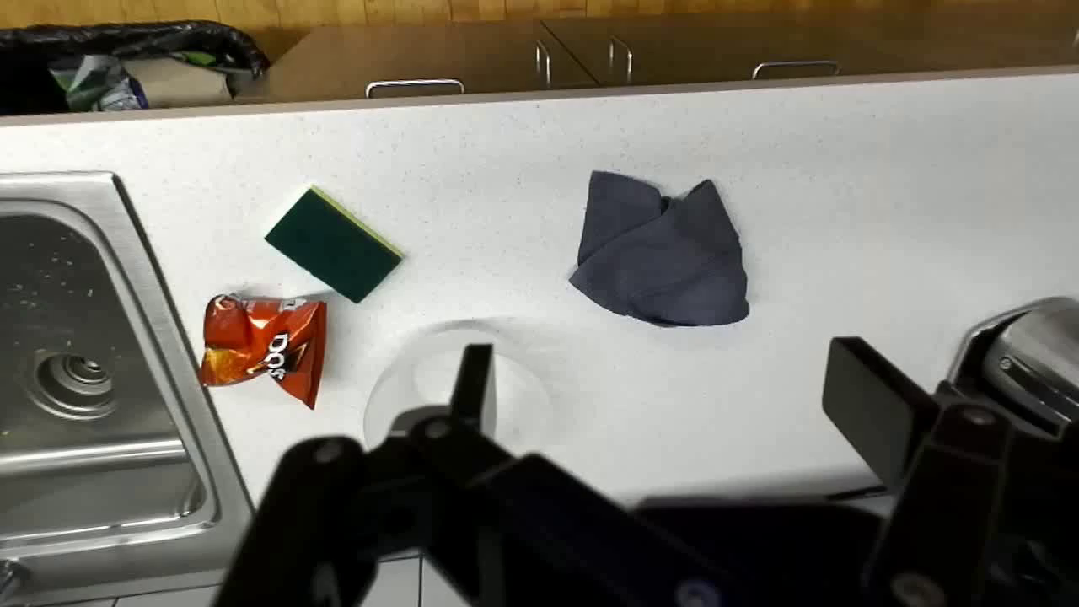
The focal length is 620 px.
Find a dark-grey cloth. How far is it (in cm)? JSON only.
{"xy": [661, 272], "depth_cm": 64.0}
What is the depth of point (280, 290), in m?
0.631
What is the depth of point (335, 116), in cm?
55.0
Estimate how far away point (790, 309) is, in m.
0.740
